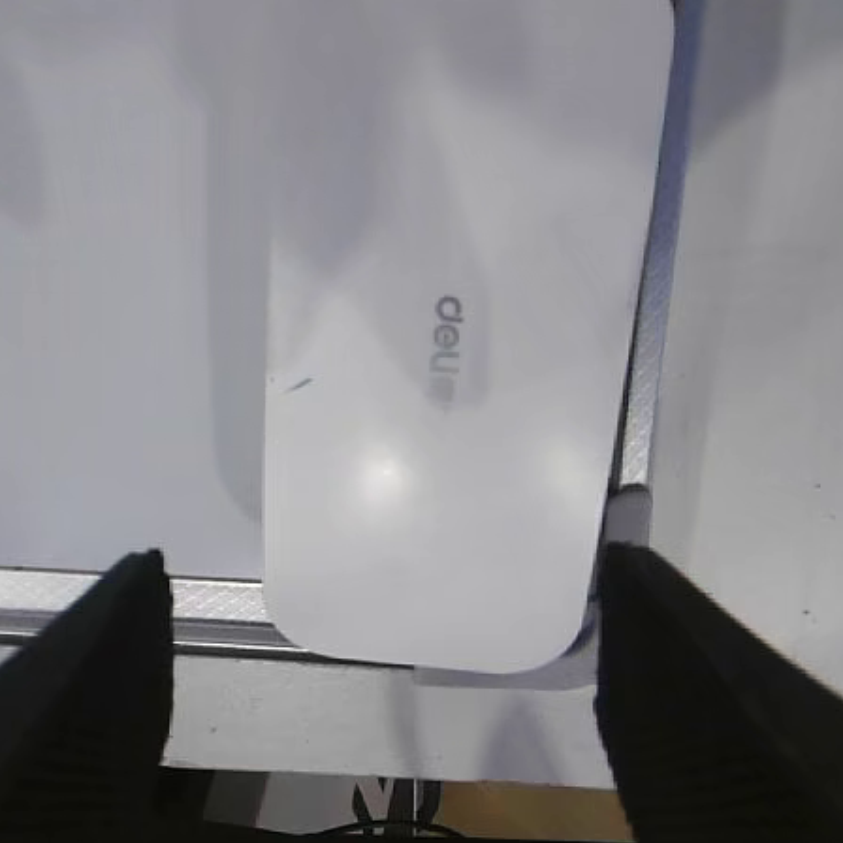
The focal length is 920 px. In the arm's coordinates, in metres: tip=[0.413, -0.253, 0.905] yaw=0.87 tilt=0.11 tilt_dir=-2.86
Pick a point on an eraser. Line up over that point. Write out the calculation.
Eraser: pixel (460, 356)
Where the gripper would land: (396, 466)
Gap right in the image ≈ 0.010 m
Gap up in the image ≈ 0.022 m
Image right, in the arm's axes = (cos(yaw), sin(yaw)) = (cos(0.87), sin(0.87)) = (0.645, 0.764)
Image up, in the arm's axes = (-sin(yaw), cos(yaw)) = (-0.764, 0.645)
Move = gap right × image right + gap up × image up = 0.010 × (0.645, 0.764) + 0.022 × (-0.764, 0.645) = (-0.010, 0.022) m
Target = tip + move = (0.413, -0.253) + (-0.010, 0.022) = (0.403, -0.231) m
Length of the move = √((-0.010)² + 0.022²) = 0.024 m
Already lined up (within 0.02 m)? 0.024 ≥ 0.02, so no
